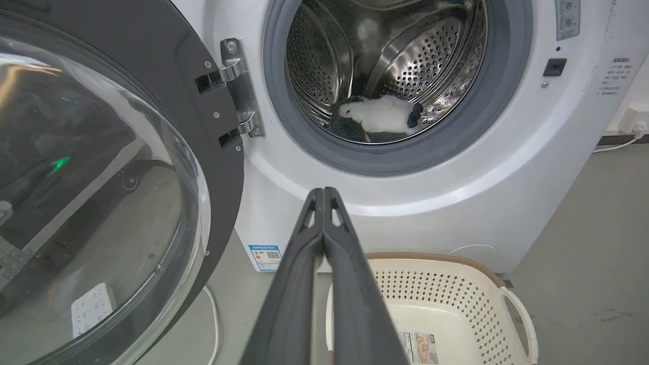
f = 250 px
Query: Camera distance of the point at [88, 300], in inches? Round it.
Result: around 10 in
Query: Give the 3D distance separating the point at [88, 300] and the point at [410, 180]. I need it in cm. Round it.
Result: around 46 cm
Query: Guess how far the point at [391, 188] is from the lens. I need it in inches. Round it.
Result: around 17 in
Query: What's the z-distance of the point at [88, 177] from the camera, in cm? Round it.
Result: around 23 cm
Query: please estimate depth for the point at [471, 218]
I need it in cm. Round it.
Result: around 45 cm
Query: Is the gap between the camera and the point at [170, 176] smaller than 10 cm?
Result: no
